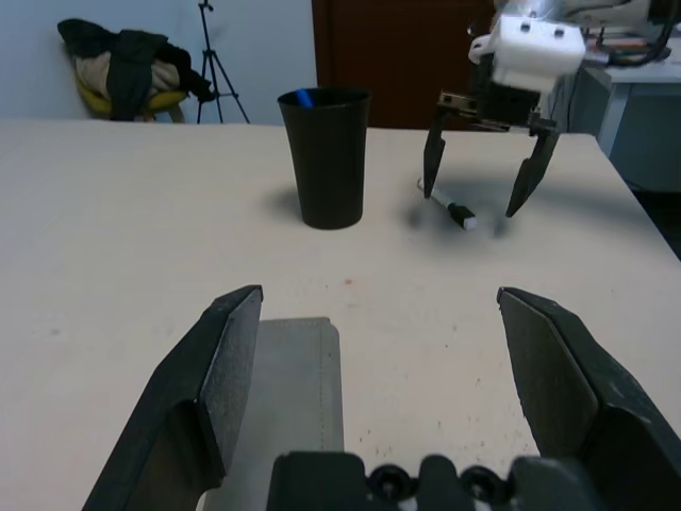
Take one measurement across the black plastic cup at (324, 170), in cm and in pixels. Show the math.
Real span ≈ 13.1 cm
Edge pixels: (324, 88), (324, 228)
Span in pixels = 228 - 88 = 140 px
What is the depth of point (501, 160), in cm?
52.2
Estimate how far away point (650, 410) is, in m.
0.070
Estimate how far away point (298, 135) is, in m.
0.344
